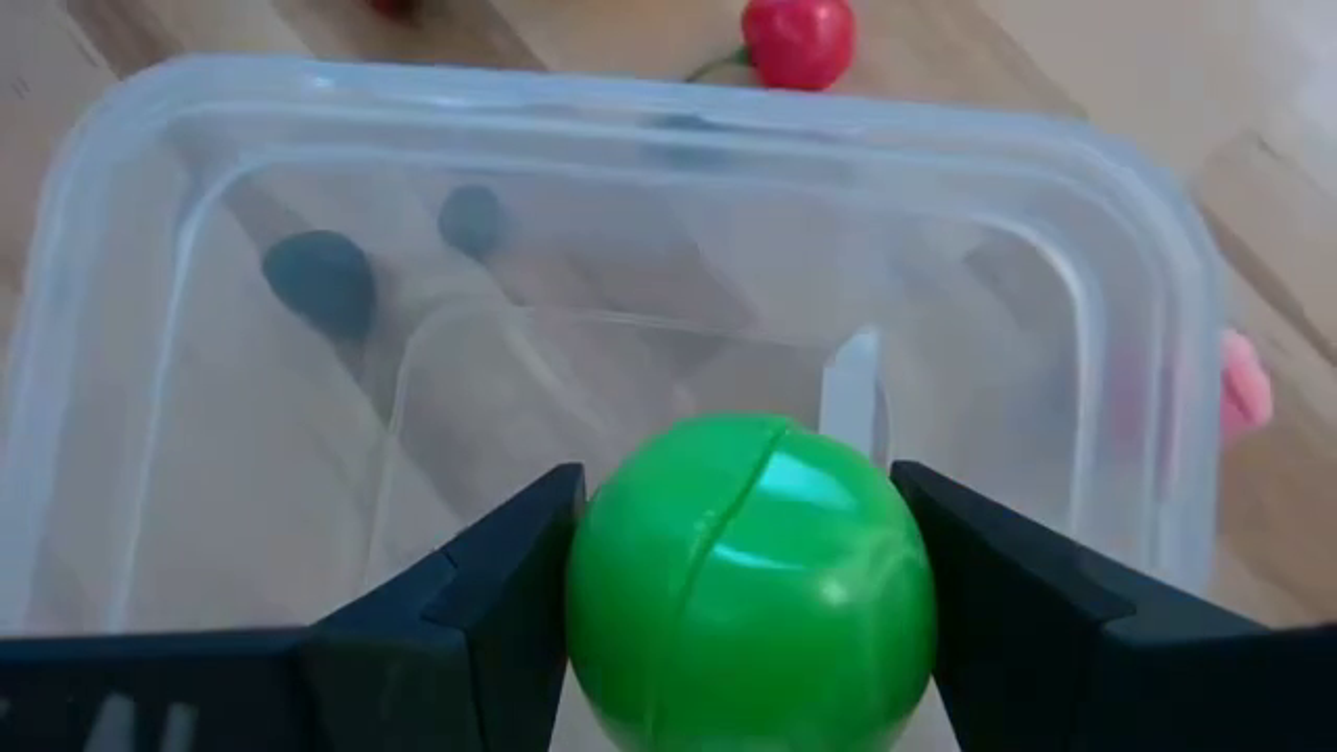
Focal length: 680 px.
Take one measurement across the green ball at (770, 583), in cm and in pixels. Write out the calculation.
True size ≈ 4.4 cm
Edges: (569, 583), (930, 583)
Size in pixels = 930 - 569 = 361 px
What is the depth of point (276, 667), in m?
0.04
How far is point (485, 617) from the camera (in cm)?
6.4
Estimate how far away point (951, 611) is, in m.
0.08
